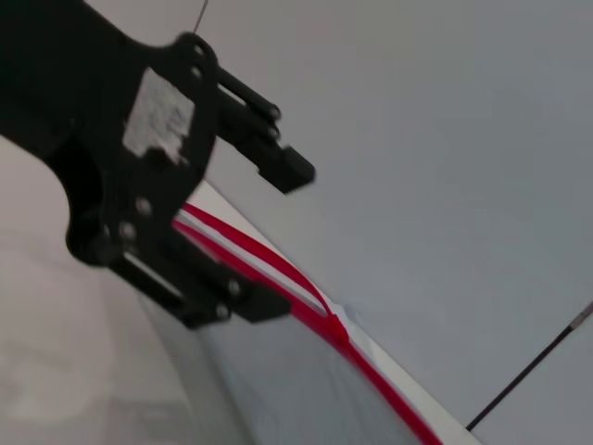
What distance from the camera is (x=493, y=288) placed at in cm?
41.1

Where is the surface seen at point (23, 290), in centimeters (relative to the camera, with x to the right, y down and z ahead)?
(-16.9, 4.1, 34.4)

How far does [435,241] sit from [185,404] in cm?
21.9

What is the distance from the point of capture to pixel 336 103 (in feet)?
1.54

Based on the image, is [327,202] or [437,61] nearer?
[437,61]

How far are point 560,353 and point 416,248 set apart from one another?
0.12 meters

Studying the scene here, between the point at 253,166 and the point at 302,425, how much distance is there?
0.26 metres

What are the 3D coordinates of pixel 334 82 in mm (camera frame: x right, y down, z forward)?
(27, -118, 469)

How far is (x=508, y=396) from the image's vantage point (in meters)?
0.42

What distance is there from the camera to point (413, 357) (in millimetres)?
459

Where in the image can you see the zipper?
(337,329)

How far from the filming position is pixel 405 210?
44.4 cm

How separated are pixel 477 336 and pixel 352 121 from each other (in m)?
0.20

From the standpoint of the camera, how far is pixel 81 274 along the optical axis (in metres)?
0.38

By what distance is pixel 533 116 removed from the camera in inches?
14.93

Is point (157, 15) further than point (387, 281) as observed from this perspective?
Yes

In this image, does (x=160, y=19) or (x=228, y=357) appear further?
(x=160, y=19)

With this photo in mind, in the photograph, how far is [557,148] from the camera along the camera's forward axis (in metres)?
0.37
